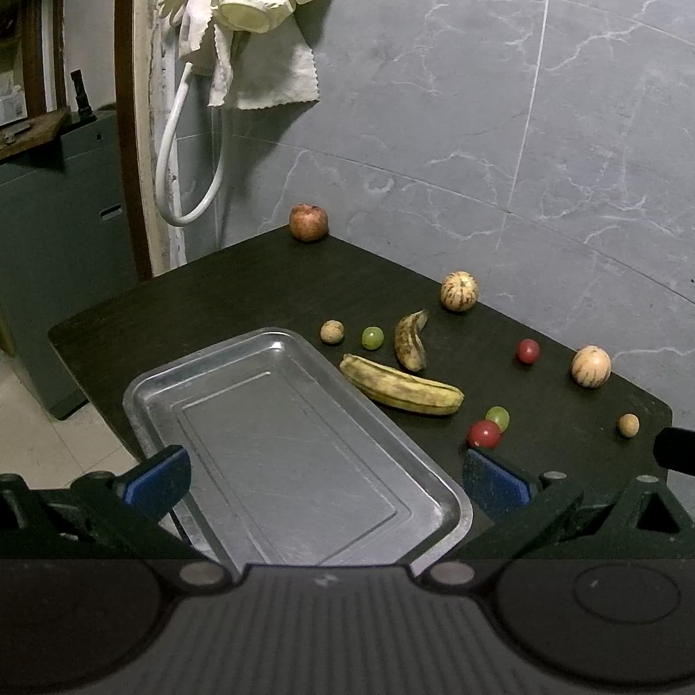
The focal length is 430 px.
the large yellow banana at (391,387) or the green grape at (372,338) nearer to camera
The large yellow banana.

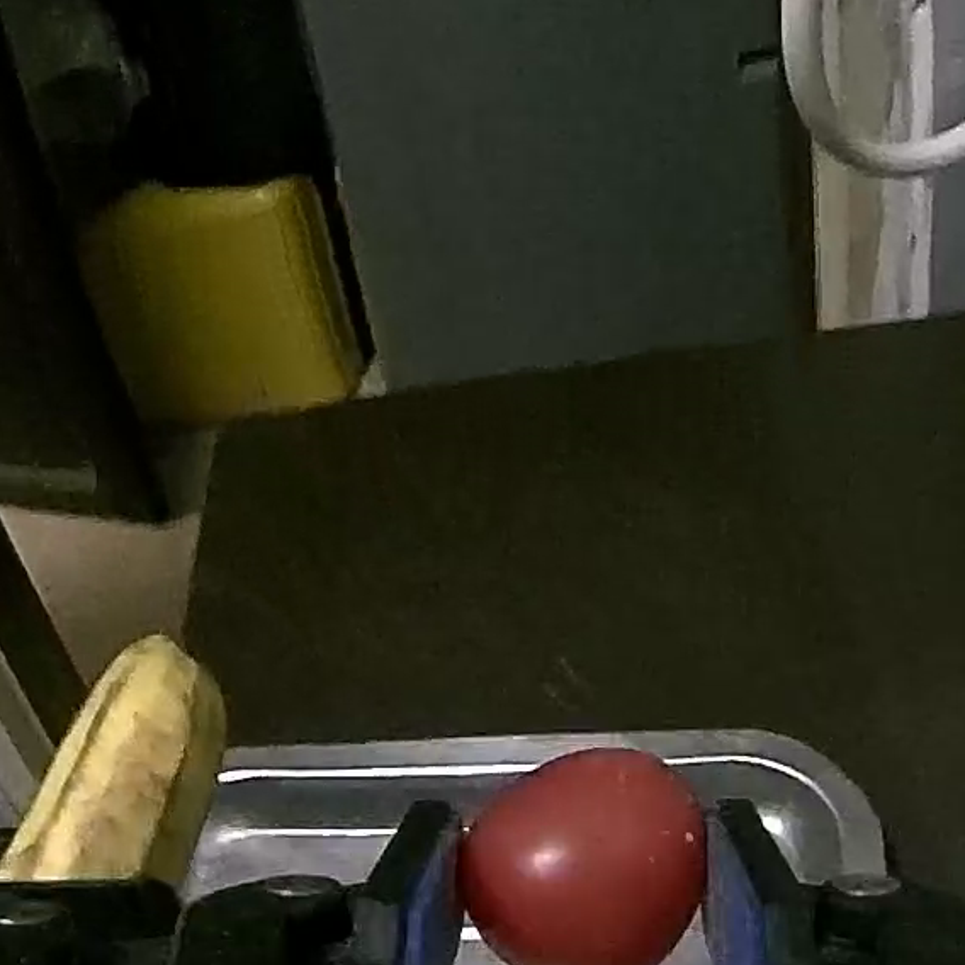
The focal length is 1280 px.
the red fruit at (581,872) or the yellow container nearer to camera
The red fruit.

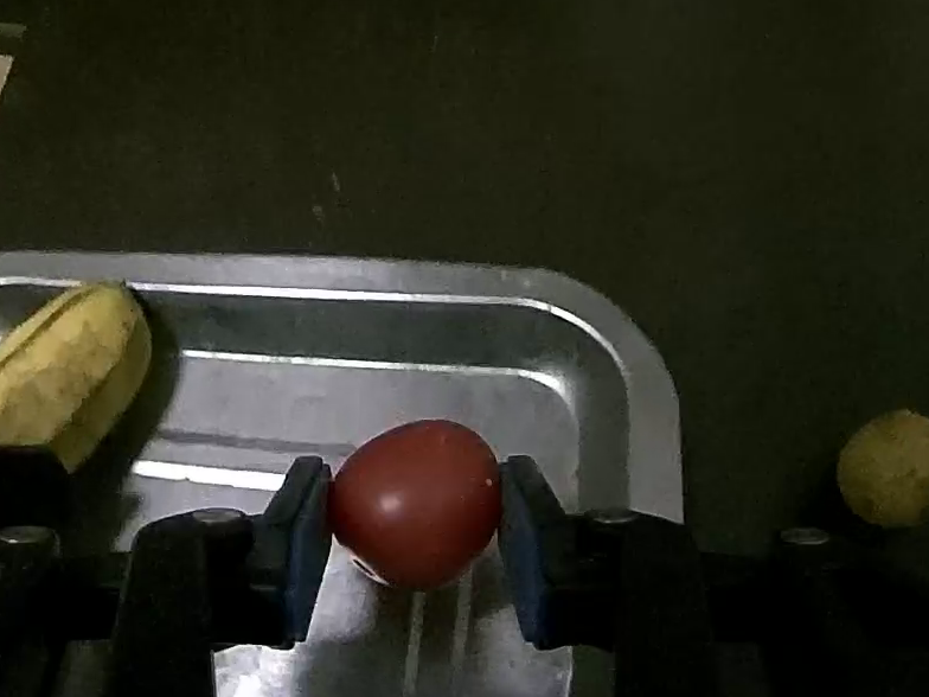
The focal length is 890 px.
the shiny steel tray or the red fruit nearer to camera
The red fruit.

